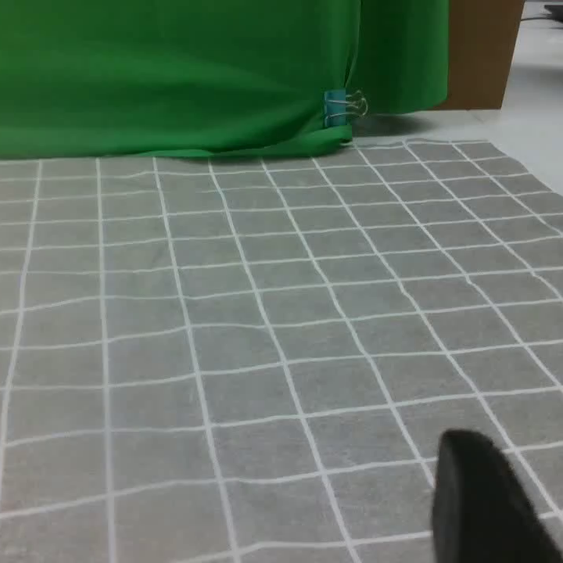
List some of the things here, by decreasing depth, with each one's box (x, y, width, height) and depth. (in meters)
- brown cardboard box: [434, 0, 90, 109], 0.708 m
- blue binder clip: [324, 89, 26, 39], 0.627 m

